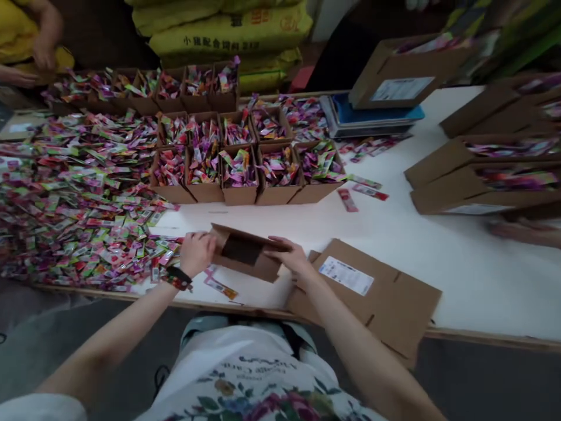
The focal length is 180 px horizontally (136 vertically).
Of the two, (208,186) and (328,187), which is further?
(328,187)

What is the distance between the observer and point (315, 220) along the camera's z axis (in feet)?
2.39

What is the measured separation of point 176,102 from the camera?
0.63 metres

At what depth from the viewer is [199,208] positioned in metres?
0.65

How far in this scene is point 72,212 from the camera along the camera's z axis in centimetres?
44.0

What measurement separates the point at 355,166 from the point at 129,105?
975 millimetres

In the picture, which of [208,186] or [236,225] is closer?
[208,186]

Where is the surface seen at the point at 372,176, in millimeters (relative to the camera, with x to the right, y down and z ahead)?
(317, -169, 841)

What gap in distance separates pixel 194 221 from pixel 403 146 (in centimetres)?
90.3

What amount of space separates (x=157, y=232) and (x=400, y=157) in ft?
3.30

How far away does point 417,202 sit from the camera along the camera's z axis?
0.81 m

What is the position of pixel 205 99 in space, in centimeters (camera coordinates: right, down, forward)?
(-28.8, -58.2, 66.5)

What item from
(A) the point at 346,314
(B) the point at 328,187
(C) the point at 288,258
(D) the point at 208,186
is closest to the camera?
(A) the point at 346,314

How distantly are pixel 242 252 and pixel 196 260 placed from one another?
242 millimetres

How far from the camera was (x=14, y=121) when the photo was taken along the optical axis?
1.846 feet

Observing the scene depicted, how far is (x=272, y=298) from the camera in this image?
1.841ft

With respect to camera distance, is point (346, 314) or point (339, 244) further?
point (339, 244)

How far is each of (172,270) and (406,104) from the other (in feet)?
3.26

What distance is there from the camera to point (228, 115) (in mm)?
630

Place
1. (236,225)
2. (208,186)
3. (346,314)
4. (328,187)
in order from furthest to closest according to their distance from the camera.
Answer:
(236,225)
(328,187)
(208,186)
(346,314)

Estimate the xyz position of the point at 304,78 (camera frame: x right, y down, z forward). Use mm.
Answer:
(108, -912, 1058)

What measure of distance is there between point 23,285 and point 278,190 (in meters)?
0.97

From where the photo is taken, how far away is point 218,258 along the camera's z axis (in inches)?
16.28
